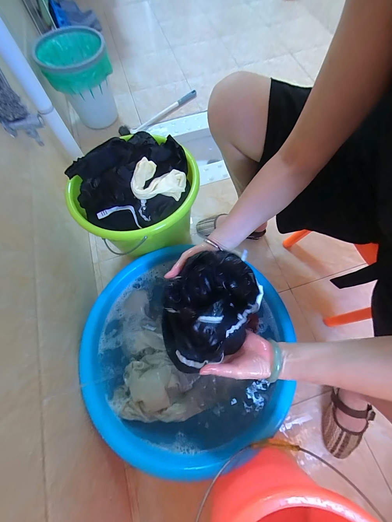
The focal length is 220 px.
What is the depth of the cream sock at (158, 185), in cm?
48.4
